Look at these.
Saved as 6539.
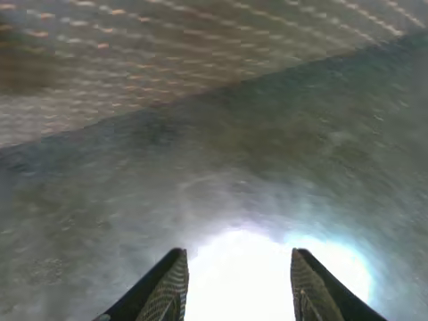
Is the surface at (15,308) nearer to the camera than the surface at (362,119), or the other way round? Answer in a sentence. Weighing the surface at (362,119) against the surface at (15,308) for camera distance, the nearer is the surface at (362,119).
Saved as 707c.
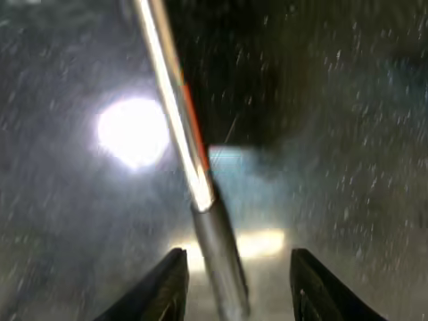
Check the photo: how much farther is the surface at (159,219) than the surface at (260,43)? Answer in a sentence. Taking the surface at (260,43) as the reference, the surface at (159,219) is farther away by 3.7cm.
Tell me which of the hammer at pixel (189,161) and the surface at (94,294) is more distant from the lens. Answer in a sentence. Between the hammer at pixel (189,161) and the surface at (94,294), the greater distance from the camera belongs to the surface at (94,294).
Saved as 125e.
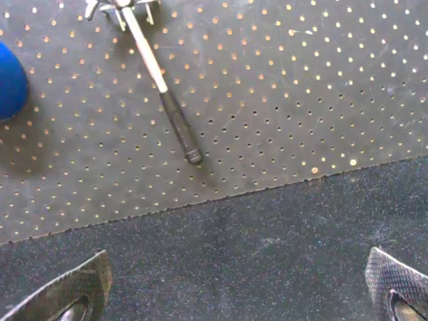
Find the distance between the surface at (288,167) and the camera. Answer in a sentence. From where the picture was taken, the surface at (288,167) is about 36.2cm away.
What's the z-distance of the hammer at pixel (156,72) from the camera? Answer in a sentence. By my estimate, the hammer at pixel (156,72) is 30.0cm from the camera.
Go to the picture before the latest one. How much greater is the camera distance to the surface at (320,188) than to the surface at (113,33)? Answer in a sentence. Relative to the camera, the surface at (320,188) is deeper than the surface at (113,33) by 2.5cm.
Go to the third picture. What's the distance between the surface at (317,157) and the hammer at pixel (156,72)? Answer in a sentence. A string stretched from the surface at (317,157) to the hammer at pixel (156,72) would measure 21.3cm.
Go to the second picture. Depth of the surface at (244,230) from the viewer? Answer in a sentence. Relative to the camera, the surface at (244,230) sits at a depth of 14.1cm.
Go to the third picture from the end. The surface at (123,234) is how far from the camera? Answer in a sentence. The z-distance from the camera to the surface at (123,234) is 32.9cm.
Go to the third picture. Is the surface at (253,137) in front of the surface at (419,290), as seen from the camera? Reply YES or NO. NO
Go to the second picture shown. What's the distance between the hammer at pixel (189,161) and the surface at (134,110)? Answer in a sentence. As the crow flies, the hammer at pixel (189,161) to the surface at (134,110) is 2.9cm.
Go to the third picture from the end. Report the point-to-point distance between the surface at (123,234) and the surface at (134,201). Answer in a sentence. As the crow flies, the surface at (123,234) to the surface at (134,201) is 3.7cm.
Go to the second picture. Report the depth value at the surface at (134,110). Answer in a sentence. The distance between the lens and the surface at (134,110) is 11.5cm.
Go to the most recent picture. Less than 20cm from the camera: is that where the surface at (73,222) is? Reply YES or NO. NO
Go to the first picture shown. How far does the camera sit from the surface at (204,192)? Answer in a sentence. From where the picture was taken, the surface at (204,192) is about 31.6cm away.
